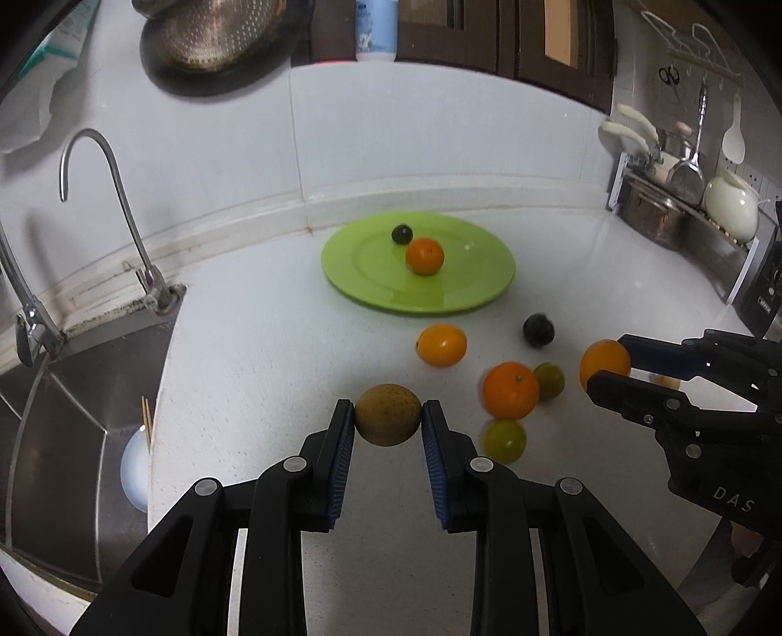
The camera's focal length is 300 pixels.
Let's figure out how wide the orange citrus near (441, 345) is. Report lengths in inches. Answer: 1.5 inches.
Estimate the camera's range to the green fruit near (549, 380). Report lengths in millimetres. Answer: 192 millimetres.
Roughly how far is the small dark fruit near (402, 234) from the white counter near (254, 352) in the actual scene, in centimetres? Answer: 21.9 centimetres.
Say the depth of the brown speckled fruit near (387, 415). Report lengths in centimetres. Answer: 10.6 centimetres.
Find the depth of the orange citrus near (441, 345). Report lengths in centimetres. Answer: 21.6 centimetres.
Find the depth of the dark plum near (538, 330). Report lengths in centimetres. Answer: 23.1 centimetres.
